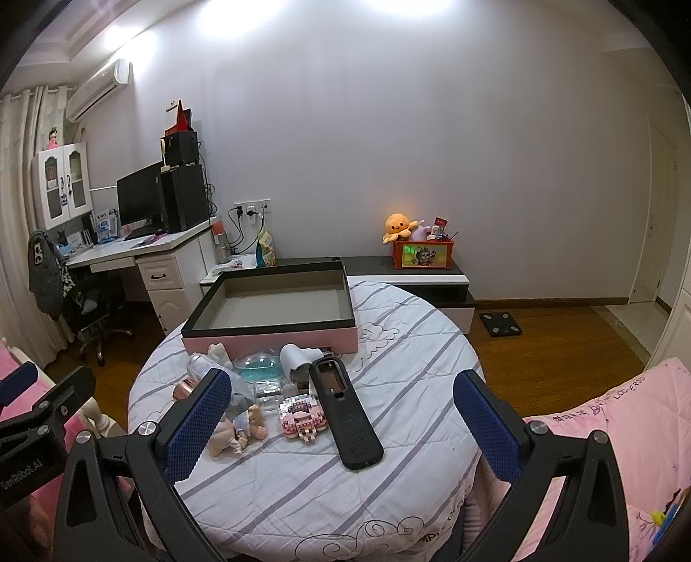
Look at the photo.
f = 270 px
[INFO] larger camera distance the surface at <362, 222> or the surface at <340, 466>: surface at <362, 222>
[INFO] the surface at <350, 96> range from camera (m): 1.19
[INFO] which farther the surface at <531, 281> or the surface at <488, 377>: surface at <531, 281>
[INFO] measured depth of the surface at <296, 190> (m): 1.48
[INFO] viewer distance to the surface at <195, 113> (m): 1.23
